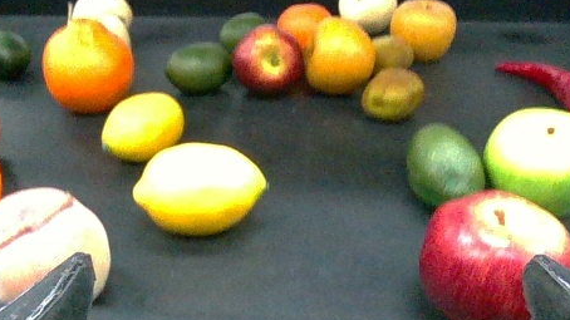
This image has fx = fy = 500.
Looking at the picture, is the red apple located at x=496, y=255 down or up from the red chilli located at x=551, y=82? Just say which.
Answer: down
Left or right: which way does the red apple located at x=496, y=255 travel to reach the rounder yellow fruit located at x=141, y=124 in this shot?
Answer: left
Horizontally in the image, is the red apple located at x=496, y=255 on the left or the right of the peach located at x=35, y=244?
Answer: right
